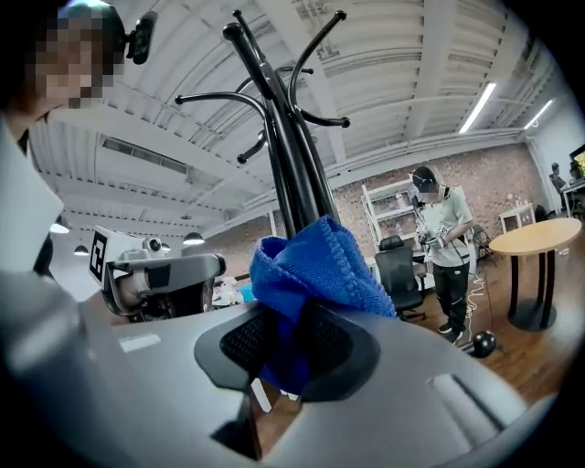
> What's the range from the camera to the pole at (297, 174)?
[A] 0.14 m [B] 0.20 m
[A]
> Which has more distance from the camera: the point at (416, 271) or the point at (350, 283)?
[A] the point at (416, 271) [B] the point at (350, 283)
[A]
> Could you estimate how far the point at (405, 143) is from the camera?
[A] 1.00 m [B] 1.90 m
[B]
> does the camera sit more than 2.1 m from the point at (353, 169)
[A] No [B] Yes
[B]
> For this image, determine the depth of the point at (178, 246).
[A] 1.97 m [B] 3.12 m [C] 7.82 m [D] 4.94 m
[D]
